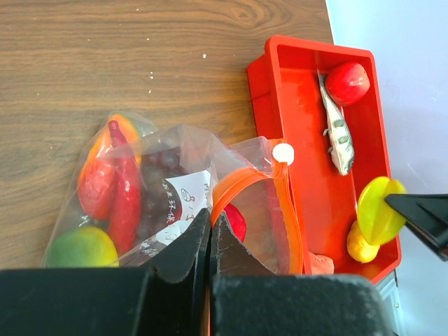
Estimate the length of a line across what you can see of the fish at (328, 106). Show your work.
Real size ≈ 21.1 cm
Endpoints: (317, 69), (348, 172)
Apparent size = √((348 − 317)² + (172 − 69)²) = 108 px
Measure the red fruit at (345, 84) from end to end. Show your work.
Real size ≈ 7.5 cm
Endpoints: (330, 94), (365, 72)
Apparent size = √((365 − 330)² + (94 − 72)²) = 41 px
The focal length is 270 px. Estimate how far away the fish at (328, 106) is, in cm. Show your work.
Distance = focal length × real size ÷ apparent size = 270 × 21.1 ÷ 108 = 52.8 cm
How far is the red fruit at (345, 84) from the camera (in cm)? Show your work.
Distance = focal length × real size ÷ apparent size = 270 × 7.5 ÷ 41 = 49.4 cm
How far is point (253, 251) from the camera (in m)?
0.43
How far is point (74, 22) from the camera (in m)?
0.31
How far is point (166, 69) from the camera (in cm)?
37.3
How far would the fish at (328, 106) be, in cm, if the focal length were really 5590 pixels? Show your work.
Distance = focal length × real size ÷ apparent size = 5590 × 21.1 ÷ 108 = 1092.1 cm
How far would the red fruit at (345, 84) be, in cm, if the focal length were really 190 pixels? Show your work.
Distance = focal length × real size ÷ apparent size = 190 × 7.5 ÷ 41 = 34.8 cm
